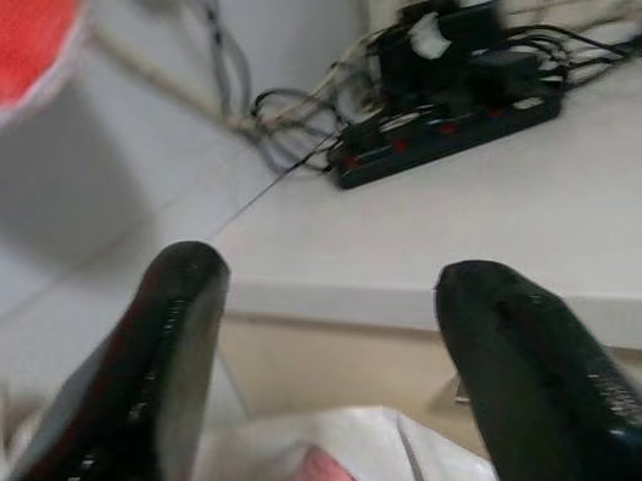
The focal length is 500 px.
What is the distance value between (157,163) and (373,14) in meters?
0.51

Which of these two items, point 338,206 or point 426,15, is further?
point 426,15

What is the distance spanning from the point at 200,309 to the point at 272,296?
30.0 cm

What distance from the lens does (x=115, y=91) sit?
0.41 meters

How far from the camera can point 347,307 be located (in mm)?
336

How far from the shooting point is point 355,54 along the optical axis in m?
0.77

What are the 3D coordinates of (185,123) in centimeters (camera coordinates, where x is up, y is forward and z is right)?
(11.7, 48.1, -13.6)

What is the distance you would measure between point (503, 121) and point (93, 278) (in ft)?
1.32

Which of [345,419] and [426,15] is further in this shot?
[426,15]

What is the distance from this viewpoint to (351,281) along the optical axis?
334 mm

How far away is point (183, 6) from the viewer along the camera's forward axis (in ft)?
1.57

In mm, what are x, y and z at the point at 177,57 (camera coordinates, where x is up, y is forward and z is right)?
(181, 472, -143)

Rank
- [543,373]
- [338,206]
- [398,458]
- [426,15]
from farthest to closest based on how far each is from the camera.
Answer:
[426,15], [338,206], [398,458], [543,373]

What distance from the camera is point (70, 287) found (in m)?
0.37

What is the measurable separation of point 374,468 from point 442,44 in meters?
0.50

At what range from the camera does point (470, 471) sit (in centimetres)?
33.4

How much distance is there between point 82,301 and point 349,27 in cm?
60.1

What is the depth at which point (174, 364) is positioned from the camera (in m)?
0.07

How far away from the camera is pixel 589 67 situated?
55.6 centimetres

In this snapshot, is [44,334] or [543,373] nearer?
[543,373]

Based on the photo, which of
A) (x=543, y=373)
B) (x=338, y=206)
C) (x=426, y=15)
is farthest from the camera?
(x=426, y=15)

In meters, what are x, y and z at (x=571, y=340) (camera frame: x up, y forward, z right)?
(-0.014, 0.070, 0.035)

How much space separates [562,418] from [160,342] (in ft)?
0.17
